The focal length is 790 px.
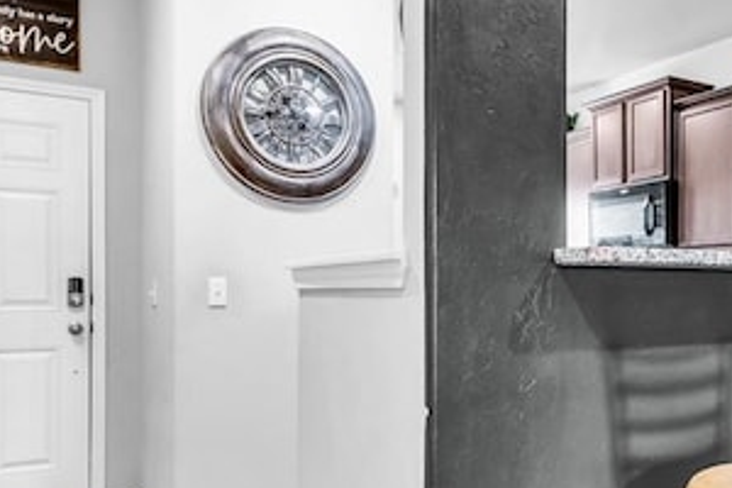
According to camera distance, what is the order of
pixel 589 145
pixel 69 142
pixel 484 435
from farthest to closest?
1. pixel 589 145
2. pixel 69 142
3. pixel 484 435

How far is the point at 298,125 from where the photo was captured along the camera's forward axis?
3480 mm

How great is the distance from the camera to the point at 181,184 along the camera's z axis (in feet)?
10.8

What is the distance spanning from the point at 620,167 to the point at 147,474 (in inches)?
127

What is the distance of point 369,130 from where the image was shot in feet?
11.8

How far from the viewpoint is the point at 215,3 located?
3392mm

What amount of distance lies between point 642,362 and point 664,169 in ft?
10.7

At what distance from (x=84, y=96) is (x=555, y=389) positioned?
322cm

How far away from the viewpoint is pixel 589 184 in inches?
203

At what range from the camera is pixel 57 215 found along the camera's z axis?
3.99 metres

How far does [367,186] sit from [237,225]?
0.59 m

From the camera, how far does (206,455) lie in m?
3.21

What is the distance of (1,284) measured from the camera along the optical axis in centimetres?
388

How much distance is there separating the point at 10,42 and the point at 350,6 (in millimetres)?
1518

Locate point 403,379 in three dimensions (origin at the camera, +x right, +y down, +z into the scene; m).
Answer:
(0.07, 0.25, 1.42)

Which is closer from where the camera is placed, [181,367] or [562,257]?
[562,257]

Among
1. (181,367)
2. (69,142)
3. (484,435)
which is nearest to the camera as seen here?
(484,435)

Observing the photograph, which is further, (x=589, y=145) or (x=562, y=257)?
(x=589, y=145)

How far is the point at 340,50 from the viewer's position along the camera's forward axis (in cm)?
359

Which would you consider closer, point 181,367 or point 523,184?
point 523,184

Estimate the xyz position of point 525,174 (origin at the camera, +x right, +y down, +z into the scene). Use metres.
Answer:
(0.30, -0.13, 1.44)

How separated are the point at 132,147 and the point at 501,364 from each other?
3.11m

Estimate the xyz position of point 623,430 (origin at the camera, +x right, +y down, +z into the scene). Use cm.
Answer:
(52, 37, 150)
